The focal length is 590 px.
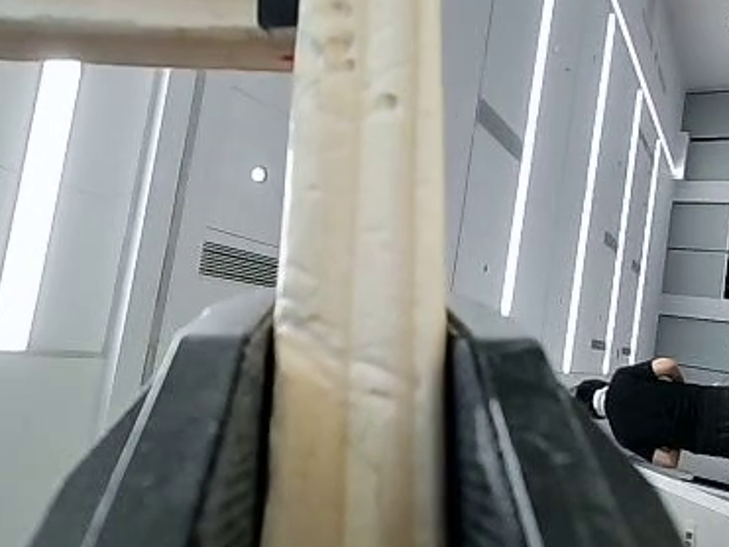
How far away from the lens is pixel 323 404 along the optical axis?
0.071 metres

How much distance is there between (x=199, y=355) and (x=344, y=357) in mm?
17

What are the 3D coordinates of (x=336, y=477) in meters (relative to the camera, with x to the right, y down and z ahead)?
(-0.003, 0.024, 0.069)

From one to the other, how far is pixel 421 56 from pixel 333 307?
0.038 m

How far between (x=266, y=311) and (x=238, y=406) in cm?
1.7

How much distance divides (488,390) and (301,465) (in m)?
0.024

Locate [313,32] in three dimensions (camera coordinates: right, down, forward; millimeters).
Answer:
(-7, -34, 86)

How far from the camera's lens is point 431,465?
7.0 centimetres

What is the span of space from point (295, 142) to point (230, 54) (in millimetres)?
47

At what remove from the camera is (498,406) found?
0.200 ft

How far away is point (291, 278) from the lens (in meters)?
0.076

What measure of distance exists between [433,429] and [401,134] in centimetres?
3.9

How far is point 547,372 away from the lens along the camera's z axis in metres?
0.066

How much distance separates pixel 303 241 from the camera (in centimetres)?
7.8

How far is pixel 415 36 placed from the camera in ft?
0.279

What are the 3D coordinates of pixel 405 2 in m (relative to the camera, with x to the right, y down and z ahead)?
(0.006, -0.039, 0.087)

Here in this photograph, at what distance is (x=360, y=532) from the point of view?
0.220 feet

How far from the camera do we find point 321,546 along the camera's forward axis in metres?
0.067
